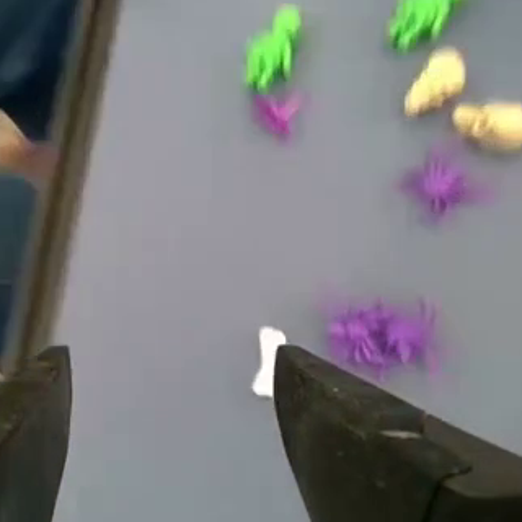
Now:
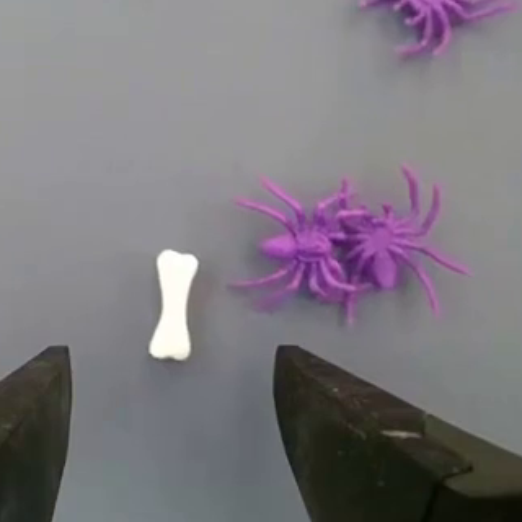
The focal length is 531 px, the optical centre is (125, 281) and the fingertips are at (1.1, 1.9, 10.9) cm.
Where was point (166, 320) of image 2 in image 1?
[263, 370]
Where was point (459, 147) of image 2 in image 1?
[455, 278]
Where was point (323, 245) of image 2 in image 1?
[363, 331]
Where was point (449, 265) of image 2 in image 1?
[446, 351]
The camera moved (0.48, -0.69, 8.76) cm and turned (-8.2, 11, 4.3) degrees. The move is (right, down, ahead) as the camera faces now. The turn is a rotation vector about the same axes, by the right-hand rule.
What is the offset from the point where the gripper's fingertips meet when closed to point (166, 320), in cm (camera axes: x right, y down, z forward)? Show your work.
In image 1: (263, 370)
Lens distortion: small
Without the rotation = (263, 370) rotated by (8.2, -11, -4.3) degrees = (160, 285)
Disparity in y = 285 − 320 = -35 px
Pixels from centre = 285 − 281 = 4 px
Depth = (focal length × move down − pixels from centre × move ahead) ÷ disparity = (531 × (-0.69) − 4 × 8.76) ÷ (-35) = (-366.39 − 35.04) ÷ (-35) = -401.43 ÷ (-35) = 11.5 cm
Right of the camera = (x − centre x) × depth ÷ focal length = (166 − 125) × 11.5 ÷ 531 = 0.9 cm
Down from the camera = (y − centre y) × depth ÷ focal length = (320 − 281) × 11.5 ÷ 531 = 0.8 cm
Offset = (right, down, depth) − fingertips = (0.9, 0.8, 11.5) − (1.1, 1.9, 10.9) = (-0.2, -1.1, 0.6) cm
Between the fingers? maybe
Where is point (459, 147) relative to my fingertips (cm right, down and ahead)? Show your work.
In image 1: (455, 278)
Lens distortion: small
Without the rotation = (455, 278) rotated by (8.2, -11, -4.3) degrees = (327, 186)
Disparity in x = 327 − 459 = -132 px
Pixels from centre = 327 − 125 = 202 px
Depth = (focal length × move right − pixels from centre × move ahead) ÷ disparity = (531 × 0.48 − 202 × 8.76) ÷ (-132) = (254.88 − 1769.52) ÷ (-132) = -1514.64 ÷ (-132) = 11.5 cm
Right of the camera = (x − centre x) × depth ÷ focal length = (459 − 125) × 11.5 ÷ 531 = 7.2 cm
Down from the camera = (y − centre y) × depth ÷ focal length = (147 − 281) × 11.5 ÷ 531 = -2.9 cm
Offset = (right, down, depth) − fingertips = (7.2, -2.9, 11.5) − (1.1, 1.9, 10.9) = (6.1, -4.8, 0.6) cm
Between the fingers? no
